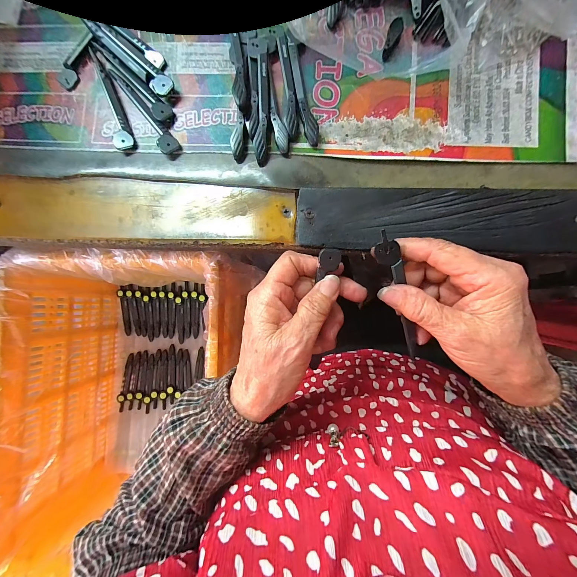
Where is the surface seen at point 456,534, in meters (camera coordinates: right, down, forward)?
(0.093, 0.136, 0.140)

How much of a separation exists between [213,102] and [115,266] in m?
0.281

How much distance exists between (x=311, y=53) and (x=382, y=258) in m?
0.196

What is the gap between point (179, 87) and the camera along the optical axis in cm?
23.2

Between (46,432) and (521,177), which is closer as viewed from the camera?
(521,177)

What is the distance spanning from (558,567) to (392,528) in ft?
0.250

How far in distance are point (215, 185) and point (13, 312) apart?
42.5 centimetres

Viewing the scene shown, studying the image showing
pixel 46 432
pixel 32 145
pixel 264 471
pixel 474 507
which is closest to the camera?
pixel 474 507

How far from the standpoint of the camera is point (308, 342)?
16.8 centimetres

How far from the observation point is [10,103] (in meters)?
0.242

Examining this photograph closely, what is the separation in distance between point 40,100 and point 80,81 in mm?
43

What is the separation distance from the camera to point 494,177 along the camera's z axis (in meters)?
0.209

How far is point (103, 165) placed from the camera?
0.747 feet

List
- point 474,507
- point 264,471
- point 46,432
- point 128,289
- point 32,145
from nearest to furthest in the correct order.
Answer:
1. point 474,507
2. point 264,471
3. point 32,145
4. point 46,432
5. point 128,289

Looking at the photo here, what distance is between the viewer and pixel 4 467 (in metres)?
0.389

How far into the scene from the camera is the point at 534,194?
0.646ft

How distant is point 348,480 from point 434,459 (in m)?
0.060

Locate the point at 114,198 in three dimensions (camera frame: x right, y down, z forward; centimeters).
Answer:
(-15.6, -8.1, 22.7)

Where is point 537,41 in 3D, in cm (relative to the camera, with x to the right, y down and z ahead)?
(20.7, -20.5, 21.0)

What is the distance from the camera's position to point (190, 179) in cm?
22.0

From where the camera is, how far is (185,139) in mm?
227

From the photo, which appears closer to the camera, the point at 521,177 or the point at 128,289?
the point at 521,177

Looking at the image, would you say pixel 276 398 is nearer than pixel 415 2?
Yes
